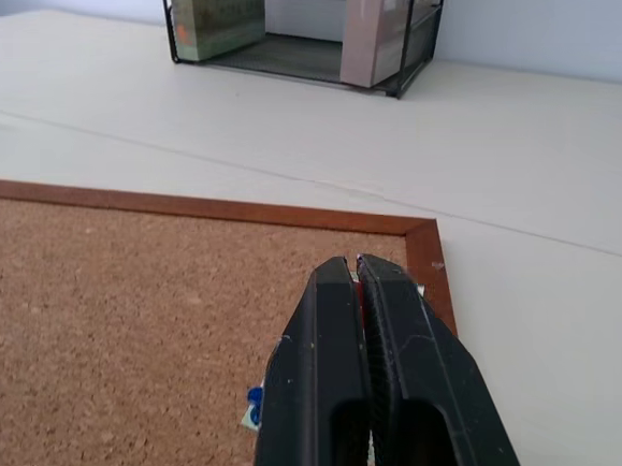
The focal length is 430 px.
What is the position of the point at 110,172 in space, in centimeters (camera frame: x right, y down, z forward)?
(-14.4, -4.4, 30.2)

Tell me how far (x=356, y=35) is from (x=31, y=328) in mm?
382

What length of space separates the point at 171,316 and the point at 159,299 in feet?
0.042

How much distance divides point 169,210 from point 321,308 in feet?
0.622

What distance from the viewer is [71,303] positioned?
182mm

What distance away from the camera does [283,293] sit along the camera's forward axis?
0.191 meters

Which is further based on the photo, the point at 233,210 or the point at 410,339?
the point at 233,210

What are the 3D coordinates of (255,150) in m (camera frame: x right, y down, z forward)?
(-0.044, -0.065, 0.335)

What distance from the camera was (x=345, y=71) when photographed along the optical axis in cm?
44.8

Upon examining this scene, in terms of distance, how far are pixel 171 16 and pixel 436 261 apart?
460 millimetres

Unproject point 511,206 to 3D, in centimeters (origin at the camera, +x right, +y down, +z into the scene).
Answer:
(13.3, -1.7, 27.9)

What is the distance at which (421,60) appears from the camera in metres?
0.524

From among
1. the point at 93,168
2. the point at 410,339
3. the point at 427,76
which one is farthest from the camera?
the point at 427,76

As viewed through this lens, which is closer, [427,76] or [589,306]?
[589,306]

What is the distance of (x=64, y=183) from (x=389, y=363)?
294 millimetres

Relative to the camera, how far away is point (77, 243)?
217 millimetres

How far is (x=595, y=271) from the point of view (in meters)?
0.229

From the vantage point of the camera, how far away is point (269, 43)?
59.8 cm

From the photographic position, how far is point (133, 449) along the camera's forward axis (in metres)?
0.132

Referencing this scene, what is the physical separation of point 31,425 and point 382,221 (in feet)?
0.587

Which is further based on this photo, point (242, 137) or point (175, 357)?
point (242, 137)

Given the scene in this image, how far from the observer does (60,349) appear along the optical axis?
162 mm

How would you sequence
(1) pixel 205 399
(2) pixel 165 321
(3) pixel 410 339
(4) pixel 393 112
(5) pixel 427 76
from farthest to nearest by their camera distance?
(5) pixel 427 76 > (4) pixel 393 112 > (2) pixel 165 321 > (1) pixel 205 399 > (3) pixel 410 339
